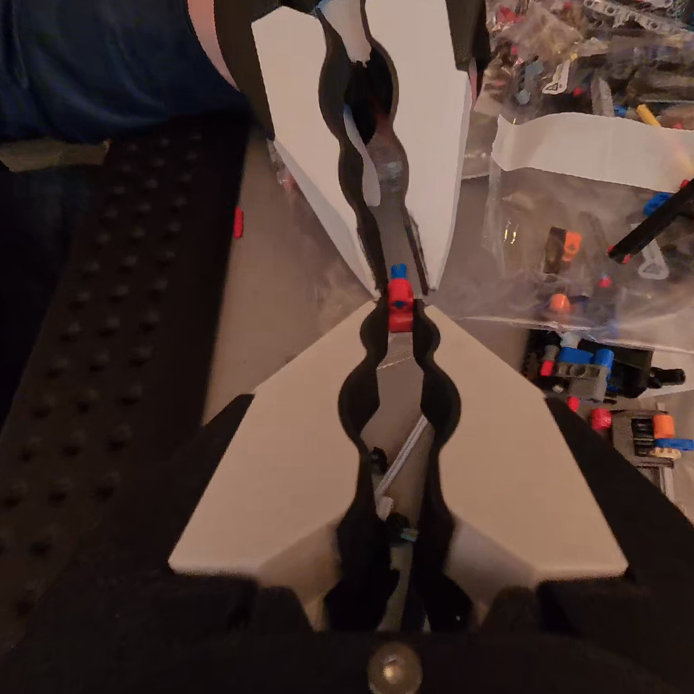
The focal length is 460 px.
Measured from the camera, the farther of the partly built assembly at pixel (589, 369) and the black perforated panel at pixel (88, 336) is the black perforated panel.
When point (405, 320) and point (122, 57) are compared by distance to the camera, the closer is point (405, 320).
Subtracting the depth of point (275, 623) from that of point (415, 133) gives 3.2 inches.
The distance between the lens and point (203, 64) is 11.8 inches.
